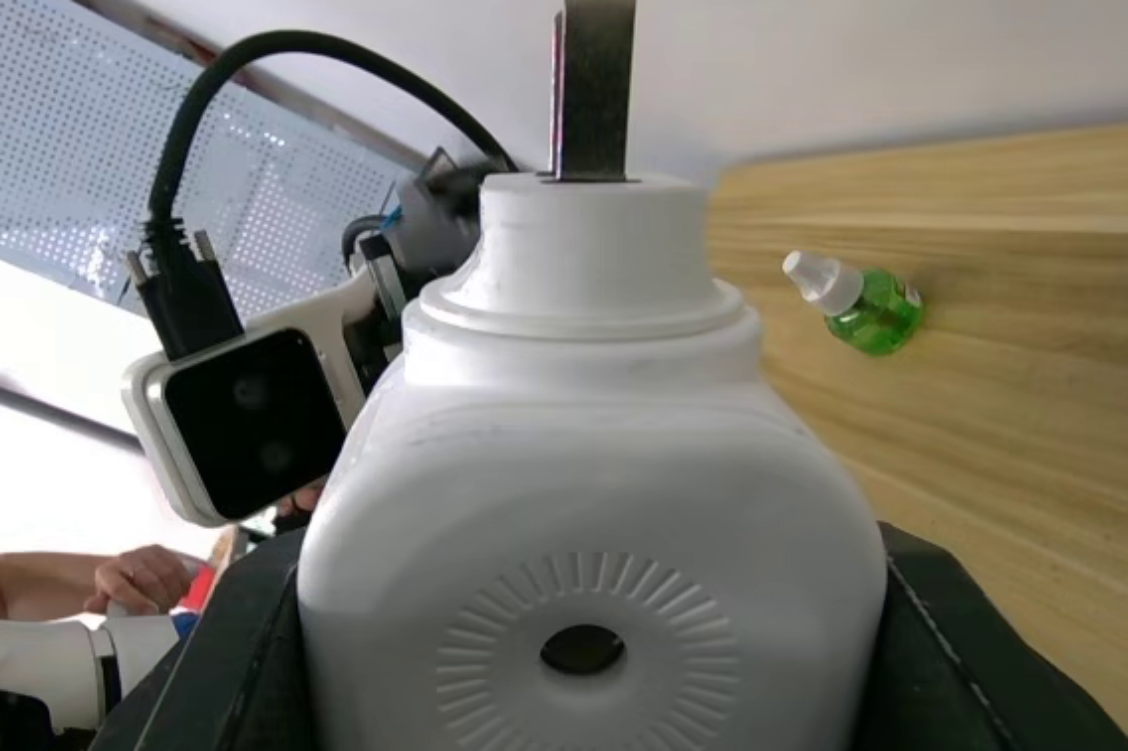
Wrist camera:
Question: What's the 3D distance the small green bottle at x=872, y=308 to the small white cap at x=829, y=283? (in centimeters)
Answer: approximately 3 centimeters

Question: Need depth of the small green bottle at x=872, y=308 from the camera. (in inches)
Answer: approximately 17 inches

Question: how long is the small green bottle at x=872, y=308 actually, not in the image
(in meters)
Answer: approximately 0.08 meters

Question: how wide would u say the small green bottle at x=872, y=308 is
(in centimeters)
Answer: approximately 4 centimeters

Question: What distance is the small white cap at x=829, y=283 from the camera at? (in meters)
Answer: approximately 0.42 meters

